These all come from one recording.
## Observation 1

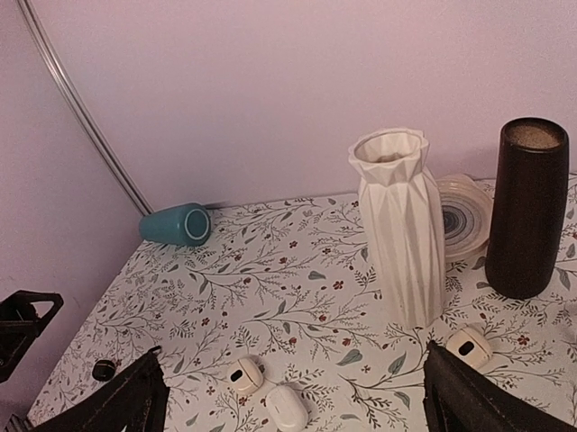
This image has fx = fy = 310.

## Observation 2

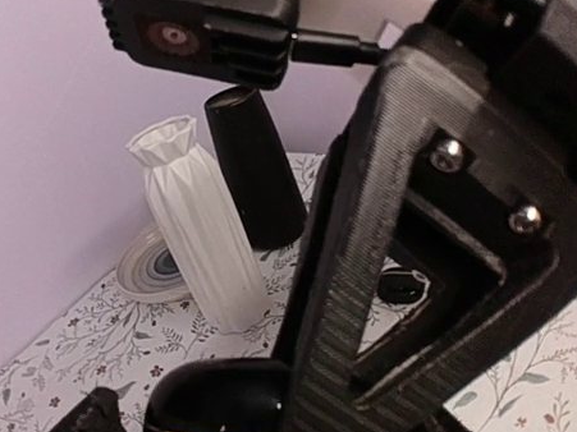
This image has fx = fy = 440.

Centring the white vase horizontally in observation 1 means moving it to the left.
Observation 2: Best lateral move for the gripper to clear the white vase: right.
